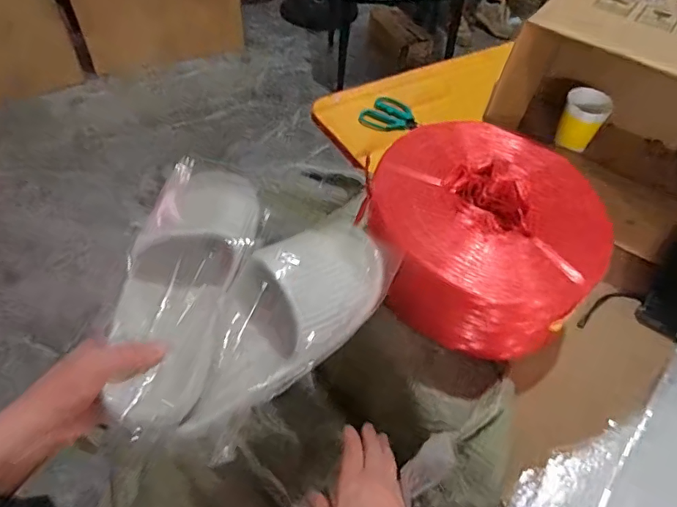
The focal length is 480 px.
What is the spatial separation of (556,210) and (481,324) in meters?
0.155

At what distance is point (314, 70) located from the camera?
2.312 metres

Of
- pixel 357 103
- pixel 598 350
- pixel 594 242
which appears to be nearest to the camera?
pixel 594 242

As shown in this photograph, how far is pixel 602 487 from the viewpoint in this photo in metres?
0.437

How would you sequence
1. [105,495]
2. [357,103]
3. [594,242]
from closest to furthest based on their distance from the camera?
[594,242] → [357,103] → [105,495]

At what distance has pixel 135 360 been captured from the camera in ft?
1.371

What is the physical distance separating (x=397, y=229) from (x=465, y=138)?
6.94 inches

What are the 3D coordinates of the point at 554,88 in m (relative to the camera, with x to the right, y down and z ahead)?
(0.380, -0.291, 0.845)

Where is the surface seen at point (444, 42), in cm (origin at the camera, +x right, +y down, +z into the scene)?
(51.7, -102.9, 234.2)

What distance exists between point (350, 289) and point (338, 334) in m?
0.046

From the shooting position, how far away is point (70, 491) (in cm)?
104.7

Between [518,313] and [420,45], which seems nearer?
[518,313]

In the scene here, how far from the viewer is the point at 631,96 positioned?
0.836 meters

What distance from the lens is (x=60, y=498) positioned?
102.7 cm

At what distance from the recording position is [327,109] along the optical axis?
879mm

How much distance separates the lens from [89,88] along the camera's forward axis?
196.6cm

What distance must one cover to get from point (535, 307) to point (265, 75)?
2091mm

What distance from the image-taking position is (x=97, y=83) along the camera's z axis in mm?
2042

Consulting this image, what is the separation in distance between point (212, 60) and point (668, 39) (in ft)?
6.998

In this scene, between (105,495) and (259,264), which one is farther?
(105,495)

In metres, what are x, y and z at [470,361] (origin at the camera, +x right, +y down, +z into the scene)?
(0.157, 0.129, 0.572)

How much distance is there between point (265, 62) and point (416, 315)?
2083 mm
